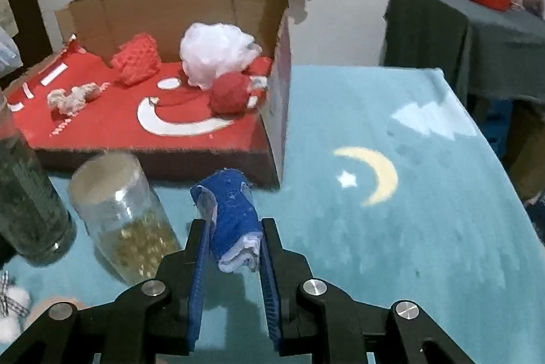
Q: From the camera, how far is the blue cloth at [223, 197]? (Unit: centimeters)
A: 12.7cm
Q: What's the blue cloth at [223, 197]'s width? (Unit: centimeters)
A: 1.8cm
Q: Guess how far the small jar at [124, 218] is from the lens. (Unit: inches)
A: 5.2in
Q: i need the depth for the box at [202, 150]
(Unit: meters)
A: 0.201m
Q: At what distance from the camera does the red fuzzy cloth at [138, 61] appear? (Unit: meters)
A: 0.392m
